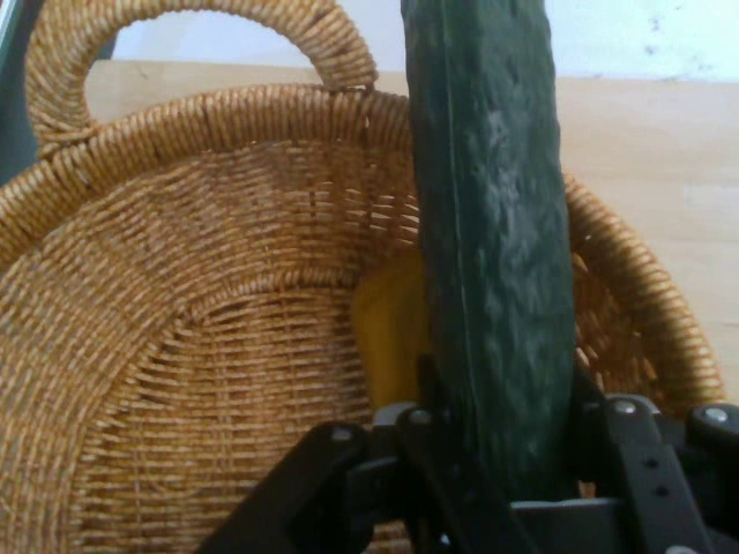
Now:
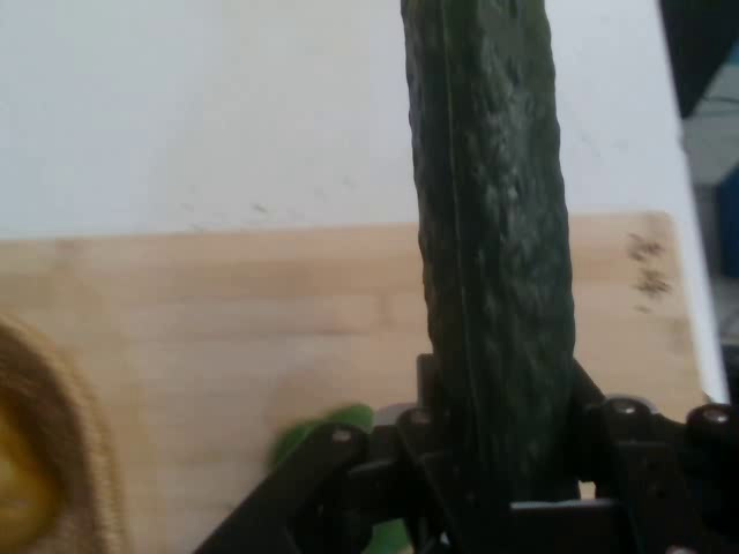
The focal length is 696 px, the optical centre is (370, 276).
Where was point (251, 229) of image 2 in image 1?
out of view
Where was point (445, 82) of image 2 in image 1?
moved
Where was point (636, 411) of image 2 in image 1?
on the gripper
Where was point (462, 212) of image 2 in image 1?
moved
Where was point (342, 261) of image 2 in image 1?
out of view
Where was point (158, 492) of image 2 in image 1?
hidden
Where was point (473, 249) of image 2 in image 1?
moved
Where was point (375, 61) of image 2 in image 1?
out of view
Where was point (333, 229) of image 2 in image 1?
out of view
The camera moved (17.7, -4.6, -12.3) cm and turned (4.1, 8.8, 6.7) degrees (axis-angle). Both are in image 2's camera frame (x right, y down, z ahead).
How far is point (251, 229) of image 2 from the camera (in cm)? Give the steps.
In image 1: out of view, so can't triangulate
Depth ≈ 43.0 cm
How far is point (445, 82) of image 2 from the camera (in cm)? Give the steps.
In image 1: it moved, so can't triangulate
Depth ≈ 14.1 cm
